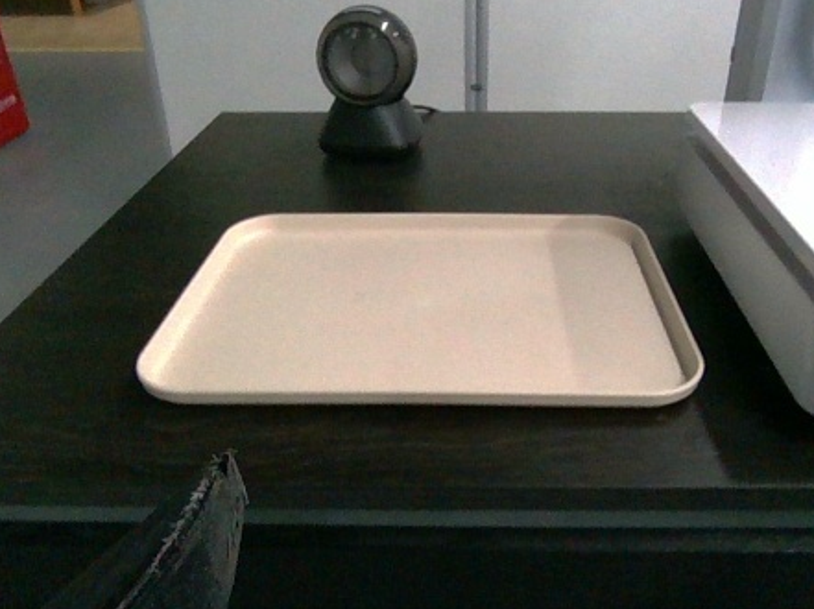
With respect to the gripper tips, the lateral displacement of the beige tray is 0.041 meters left.
